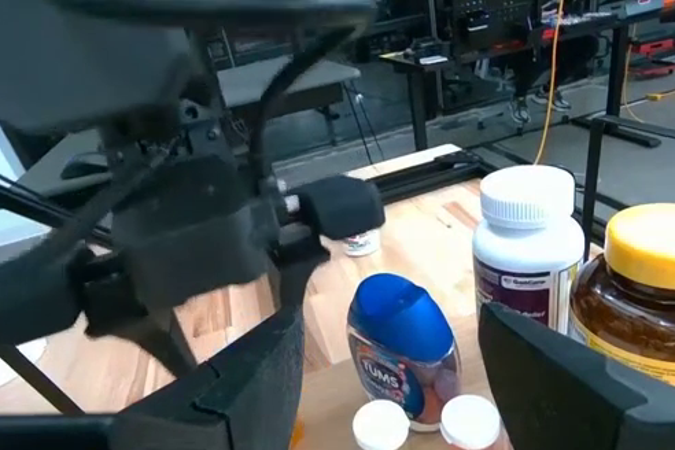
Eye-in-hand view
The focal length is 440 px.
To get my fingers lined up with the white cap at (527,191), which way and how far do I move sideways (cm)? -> 8.2 centimeters to the right
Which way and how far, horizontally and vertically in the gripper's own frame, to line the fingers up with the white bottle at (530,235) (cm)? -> 8.4 centimeters to the right, then 2.4 centimeters down
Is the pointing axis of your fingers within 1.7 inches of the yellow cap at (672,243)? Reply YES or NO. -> NO
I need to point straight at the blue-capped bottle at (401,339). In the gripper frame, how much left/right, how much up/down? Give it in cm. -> 1.2 centimeters to the right, then 7.1 centimeters down
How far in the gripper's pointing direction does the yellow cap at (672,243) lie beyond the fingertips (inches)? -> ~2.4 inches
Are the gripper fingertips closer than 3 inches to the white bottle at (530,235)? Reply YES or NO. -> NO
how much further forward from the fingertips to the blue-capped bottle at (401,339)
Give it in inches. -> ~4.1 inches
